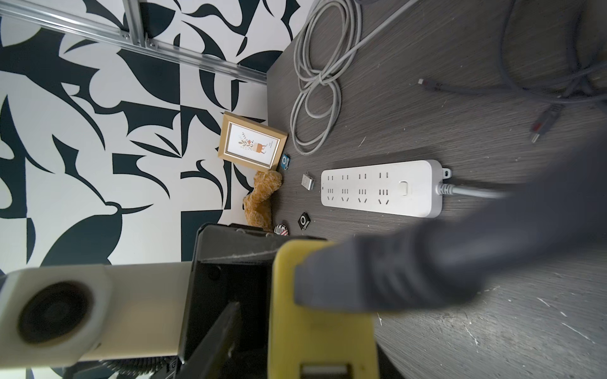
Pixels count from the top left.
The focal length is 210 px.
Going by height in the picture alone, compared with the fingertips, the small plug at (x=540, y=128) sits higher.
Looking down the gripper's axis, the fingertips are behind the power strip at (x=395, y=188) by 0.226 m.
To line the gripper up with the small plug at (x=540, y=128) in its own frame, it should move 0.247 m right and 0.046 m up.
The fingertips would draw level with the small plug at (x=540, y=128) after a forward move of 0.156 m.
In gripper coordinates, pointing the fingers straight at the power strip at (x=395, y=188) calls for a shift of 0.152 m right and 0.051 m down.
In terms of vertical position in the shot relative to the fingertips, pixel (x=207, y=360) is further down.
